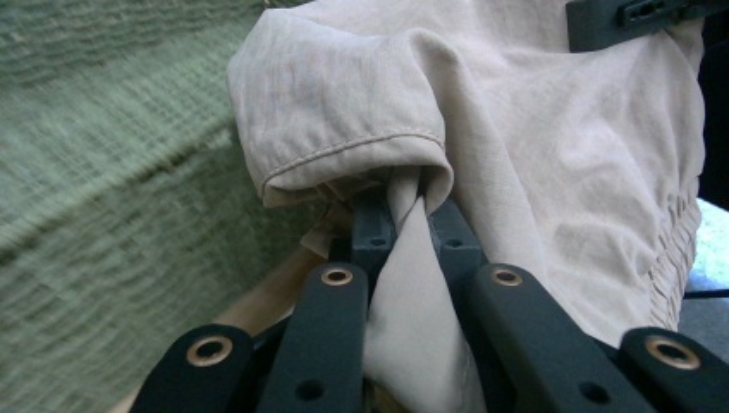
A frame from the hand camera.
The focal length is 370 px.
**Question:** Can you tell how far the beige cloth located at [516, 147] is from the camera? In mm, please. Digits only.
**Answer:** 161

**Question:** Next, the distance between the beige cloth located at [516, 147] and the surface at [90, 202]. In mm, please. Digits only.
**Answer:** 263

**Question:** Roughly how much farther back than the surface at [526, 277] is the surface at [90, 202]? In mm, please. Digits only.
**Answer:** 171

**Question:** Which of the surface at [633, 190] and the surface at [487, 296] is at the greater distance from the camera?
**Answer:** surface at [633, 190]

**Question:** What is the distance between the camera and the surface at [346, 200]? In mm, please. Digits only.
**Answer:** 110

